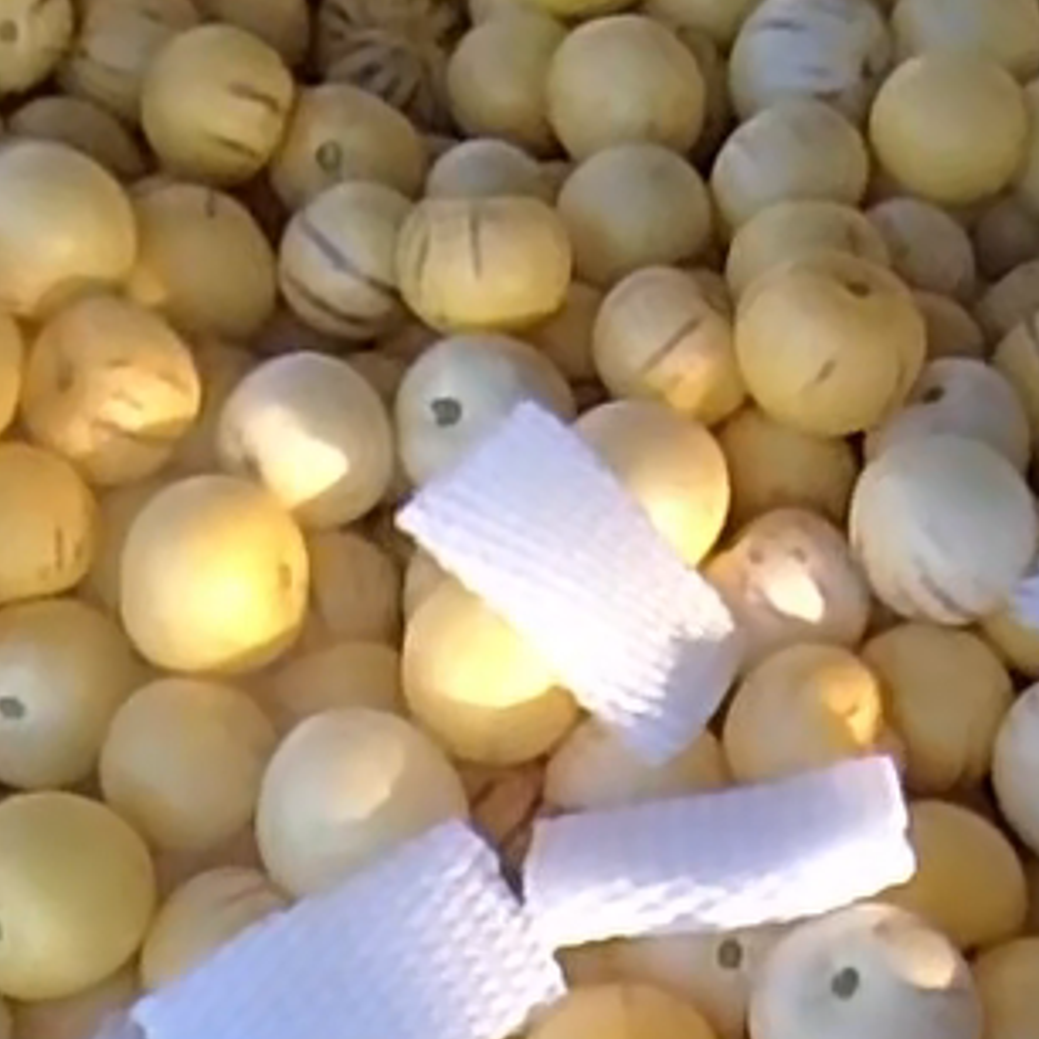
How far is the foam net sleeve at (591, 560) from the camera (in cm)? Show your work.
Edge pixels: (458, 456), (718, 712)
Physical span ≈ 10.4 cm
Span in the image = √((718 - 458)² + (712 - 456)²) = 365 px
Focal length ≈ 2030 px
Distance from the camera = focal length × physical span / span in the image = 2030 × 10.4 / 365 = 57.8 cm
